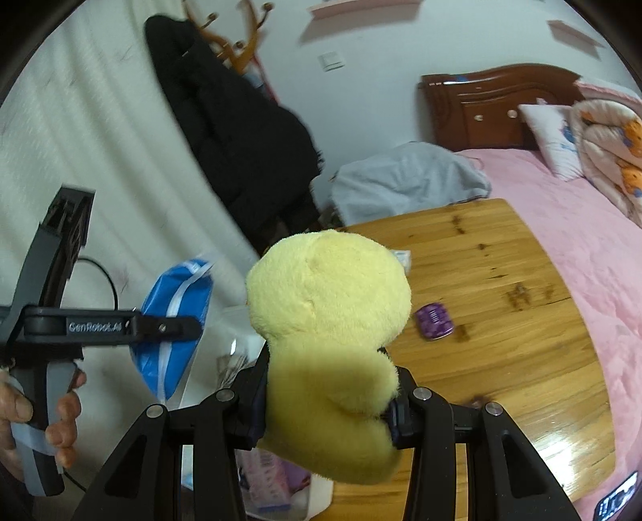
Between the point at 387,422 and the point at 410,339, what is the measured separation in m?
0.298

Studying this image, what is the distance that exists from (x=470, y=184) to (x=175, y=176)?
84.9cm

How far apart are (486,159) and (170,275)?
1.099m

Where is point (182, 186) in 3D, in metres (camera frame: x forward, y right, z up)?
(0.449, -0.315, 0.208)

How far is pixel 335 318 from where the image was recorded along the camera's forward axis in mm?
84

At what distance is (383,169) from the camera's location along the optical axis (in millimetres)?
794

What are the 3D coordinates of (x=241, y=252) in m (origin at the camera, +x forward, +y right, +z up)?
(0.632, -0.226, 0.075)

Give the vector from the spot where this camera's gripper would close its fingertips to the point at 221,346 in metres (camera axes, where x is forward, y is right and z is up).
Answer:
(0.319, -0.208, -0.095)

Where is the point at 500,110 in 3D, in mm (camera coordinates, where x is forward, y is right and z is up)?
(650, 739, 724)

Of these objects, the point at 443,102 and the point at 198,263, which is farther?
the point at 443,102

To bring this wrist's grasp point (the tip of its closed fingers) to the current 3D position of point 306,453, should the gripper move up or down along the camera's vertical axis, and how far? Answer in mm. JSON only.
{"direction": "down", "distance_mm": 25}

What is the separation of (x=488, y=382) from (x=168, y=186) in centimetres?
65.0

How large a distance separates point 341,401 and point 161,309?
25.4 centimetres

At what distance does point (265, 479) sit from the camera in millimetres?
201

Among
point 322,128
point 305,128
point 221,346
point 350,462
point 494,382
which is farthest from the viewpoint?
point 322,128

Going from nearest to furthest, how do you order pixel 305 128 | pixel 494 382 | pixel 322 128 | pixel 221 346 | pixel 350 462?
pixel 350 462
pixel 494 382
pixel 221 346
pixel 305 128
pixel 322 128

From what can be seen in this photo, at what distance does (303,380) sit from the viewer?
7.8 cm

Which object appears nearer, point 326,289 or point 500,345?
point 326,289

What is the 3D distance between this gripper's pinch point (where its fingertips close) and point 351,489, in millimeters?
251

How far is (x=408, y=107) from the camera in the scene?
843 mm

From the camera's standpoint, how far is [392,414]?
7.1cm

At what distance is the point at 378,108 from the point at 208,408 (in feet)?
3.825

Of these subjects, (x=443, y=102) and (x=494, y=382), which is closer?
(x=494, y=382)

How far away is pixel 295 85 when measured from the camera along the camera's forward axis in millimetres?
822

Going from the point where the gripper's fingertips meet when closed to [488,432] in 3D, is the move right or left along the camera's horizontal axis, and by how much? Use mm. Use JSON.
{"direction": "right", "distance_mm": 49}

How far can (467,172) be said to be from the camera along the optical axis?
658mm

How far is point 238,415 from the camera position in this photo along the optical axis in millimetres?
69
